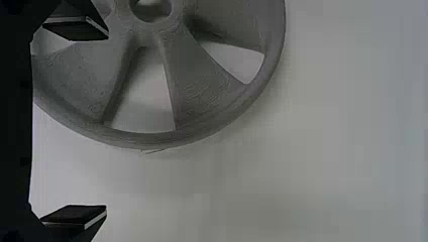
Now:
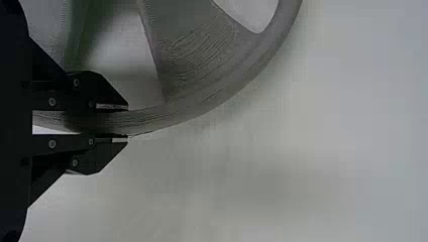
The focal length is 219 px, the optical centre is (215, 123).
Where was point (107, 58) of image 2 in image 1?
[133, 105]
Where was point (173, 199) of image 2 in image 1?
[178, 210]
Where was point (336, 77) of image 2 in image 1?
[306, 113]
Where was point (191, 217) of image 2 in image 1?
[192, 225]
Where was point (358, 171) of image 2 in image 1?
[329, 189]
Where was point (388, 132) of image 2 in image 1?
[352, 156]
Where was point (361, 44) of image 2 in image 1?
[326, 87]
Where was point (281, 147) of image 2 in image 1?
[263, 169]
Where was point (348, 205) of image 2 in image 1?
[322, 217]
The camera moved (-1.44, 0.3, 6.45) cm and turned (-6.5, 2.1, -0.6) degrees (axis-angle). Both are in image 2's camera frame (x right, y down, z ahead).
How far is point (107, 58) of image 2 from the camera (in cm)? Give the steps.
Same point in image 1: (133, 105)
Lens distortion: small
Corrected for the turn = (133, 105) rotated by (6.5, -2.1, 0.6) degrees = (123, 78)
Disparity in y = 78 − 58 = 20 px
Pixels from centre = 78 − 123 = -45 px
Depth = (focal length × move down − pixels from centre × move ahead) / disparity = (219 × 0.3 − (-45) × 6.45) / 20 = (65.7 − (-290.25)) / 20 = 355.95 / 20 = 17.8 cm
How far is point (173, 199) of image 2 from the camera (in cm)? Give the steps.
Same point in image 1: (178, 210)
Lens distortion: small
Corrected for the turn = (178, 210) rotated by (6.5, -2.1, 0.6) degrees = (170, 182)
Disparity in y = 182 − 199 = -17 px
Pixels from centre = 182 − 123 = 59 px
Depth = (focal length × move down − pixels from centre × move ahead) / disparity = (219 × 0.3 − 59 × 6.45) / (-17) = (65.7 − 380.55) / (-17) = -314.85 / (-17) = 18.5 cm
